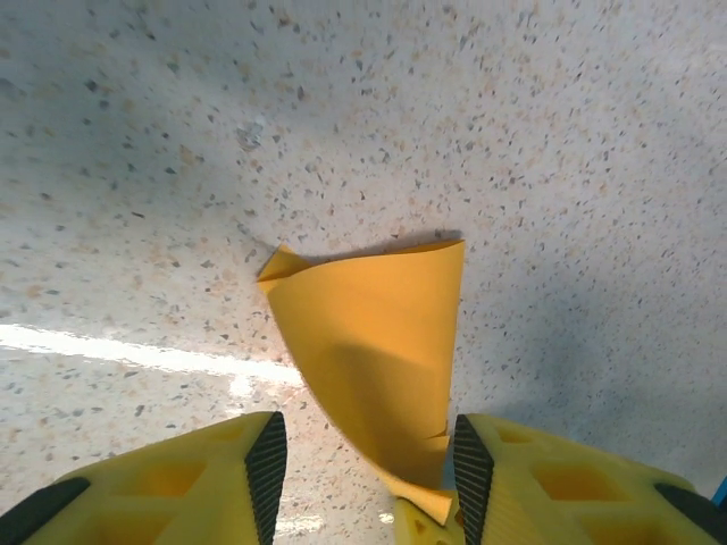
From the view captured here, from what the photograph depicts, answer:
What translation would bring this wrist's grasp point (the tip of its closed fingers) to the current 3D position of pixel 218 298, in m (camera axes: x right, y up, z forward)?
(-0.048, 0.026, 0.049)

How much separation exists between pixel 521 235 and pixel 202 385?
14.6 centimetres

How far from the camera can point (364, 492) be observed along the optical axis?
21.1cm

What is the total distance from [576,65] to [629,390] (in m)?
0.236

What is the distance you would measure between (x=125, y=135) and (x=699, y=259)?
1.094 ft

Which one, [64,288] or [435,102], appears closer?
[64,288]

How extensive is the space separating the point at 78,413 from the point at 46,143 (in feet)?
0.263

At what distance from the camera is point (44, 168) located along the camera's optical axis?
109mm

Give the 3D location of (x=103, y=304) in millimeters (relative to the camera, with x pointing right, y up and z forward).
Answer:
(-75, -10, 126)

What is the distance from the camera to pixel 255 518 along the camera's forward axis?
0.076 metres

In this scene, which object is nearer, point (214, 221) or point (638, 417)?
point (214, 221)

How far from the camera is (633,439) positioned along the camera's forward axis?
345 mm

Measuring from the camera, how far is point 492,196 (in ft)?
0.597

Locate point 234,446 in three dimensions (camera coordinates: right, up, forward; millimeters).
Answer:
(-21, -29, 73)

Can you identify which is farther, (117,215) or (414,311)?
(414,311)

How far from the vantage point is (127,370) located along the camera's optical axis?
0.136 metres

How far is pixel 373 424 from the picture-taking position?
0.638ft

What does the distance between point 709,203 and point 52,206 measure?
13.07 inches

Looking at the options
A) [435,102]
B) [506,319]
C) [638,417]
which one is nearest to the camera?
[435,102]

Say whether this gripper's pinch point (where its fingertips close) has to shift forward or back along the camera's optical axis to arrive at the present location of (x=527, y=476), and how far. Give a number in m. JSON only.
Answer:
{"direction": "back", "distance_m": 0.029}

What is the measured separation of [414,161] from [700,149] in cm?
19.0

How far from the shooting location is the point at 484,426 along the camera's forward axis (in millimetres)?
80

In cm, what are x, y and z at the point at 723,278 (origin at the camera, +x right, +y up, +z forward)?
(26.0, -0.5, 31.7)

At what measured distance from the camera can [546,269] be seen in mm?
216

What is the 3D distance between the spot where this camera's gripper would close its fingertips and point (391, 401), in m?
0.104

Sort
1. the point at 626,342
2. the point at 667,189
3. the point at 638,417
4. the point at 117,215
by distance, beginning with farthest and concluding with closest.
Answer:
the point at 638,417, the point at 626,342, the point at 667,189, the point at 117,215

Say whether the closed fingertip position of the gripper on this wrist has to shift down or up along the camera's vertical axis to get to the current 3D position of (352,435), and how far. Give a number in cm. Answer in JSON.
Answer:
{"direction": "down", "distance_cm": 3.7}
